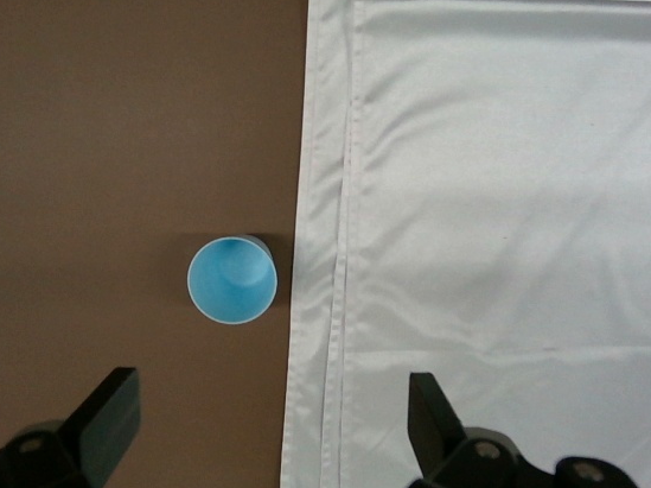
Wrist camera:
[request] If the gripper moved sideways into the blue cup, which side of the gripper, right or left, would lead into the contact, as the camera sees it?
[reply] left
[request] If someone slid the blue cup farther out on the gripper's same side, would it move left or right as seen by the camera?
[reply] left
